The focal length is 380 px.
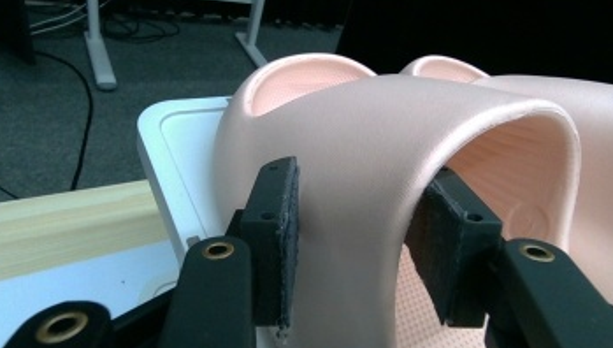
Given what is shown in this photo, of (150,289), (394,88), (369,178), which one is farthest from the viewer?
(150,289)

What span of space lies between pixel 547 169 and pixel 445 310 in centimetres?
7.4

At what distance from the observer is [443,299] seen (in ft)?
0.261

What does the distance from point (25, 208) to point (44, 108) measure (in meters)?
1.225

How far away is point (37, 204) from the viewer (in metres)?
0.348

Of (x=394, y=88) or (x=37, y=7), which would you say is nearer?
(x=394, y=88)

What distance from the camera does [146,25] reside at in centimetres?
193.0

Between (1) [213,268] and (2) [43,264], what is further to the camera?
(2) [43,264]

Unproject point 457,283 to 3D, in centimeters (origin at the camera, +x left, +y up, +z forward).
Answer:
(-3.0, -2.2, 7.5)

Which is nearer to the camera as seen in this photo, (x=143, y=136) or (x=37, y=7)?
(x=143, y=136)

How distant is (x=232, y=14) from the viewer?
223.8 cm

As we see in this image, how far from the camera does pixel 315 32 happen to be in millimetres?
2523

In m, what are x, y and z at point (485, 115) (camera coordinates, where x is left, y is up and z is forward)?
(-0.040, 0.013, 0.083)

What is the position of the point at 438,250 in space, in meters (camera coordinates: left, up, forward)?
(-0.029, -0.017, 0.082)

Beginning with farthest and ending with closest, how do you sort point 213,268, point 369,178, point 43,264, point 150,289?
1. point 43,264
2. point 150,289
3. point 369,178
4. point 213,268

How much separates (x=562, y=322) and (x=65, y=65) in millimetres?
1835

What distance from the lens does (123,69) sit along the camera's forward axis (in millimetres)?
1618

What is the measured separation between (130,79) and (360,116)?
1692mm

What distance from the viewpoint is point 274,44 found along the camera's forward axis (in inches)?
87.42

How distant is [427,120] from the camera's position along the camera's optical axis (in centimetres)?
8.8

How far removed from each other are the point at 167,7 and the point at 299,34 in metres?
0.799

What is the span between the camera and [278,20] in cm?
237.0

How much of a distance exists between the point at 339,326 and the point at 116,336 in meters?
0.048
